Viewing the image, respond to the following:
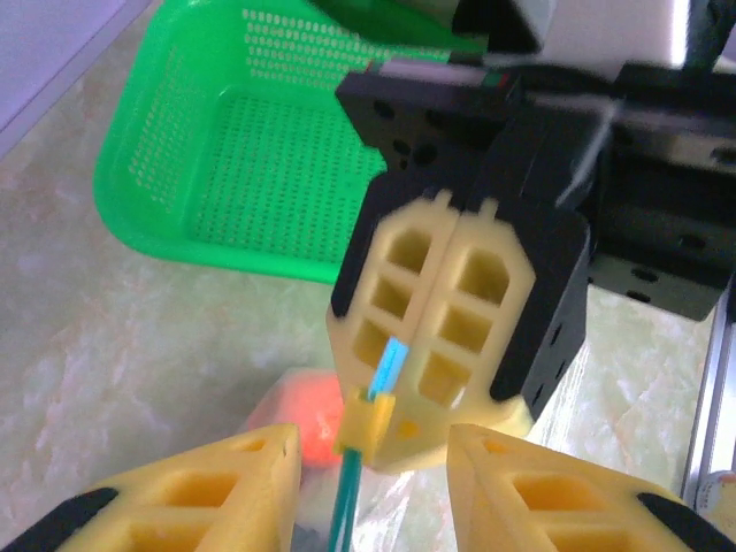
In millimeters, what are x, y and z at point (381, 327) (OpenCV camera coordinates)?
(3, 12, 106)

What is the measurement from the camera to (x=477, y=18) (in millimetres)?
76

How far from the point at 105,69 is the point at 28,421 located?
1.150 ft

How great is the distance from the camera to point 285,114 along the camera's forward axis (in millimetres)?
474

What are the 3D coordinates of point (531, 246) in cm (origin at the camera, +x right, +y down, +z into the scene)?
(3.2, -0.6, 8.9)

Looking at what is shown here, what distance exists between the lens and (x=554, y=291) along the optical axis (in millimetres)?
86

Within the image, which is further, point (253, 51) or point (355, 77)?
point (253, 51)

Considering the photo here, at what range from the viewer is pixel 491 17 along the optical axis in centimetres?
7.4

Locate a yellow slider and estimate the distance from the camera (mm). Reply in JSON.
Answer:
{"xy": [368, 420], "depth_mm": 93}

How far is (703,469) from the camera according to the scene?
0.421 metres

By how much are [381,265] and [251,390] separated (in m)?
0.315

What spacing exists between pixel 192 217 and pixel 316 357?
175mm

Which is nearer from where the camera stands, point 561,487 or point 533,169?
point 561,487

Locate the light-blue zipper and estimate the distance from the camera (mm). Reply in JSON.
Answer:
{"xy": [391, 365], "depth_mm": 98}

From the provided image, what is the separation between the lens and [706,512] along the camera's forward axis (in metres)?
0.396

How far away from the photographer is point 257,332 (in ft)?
1.322

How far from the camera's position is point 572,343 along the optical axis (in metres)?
0.113

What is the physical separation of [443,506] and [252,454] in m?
0.354
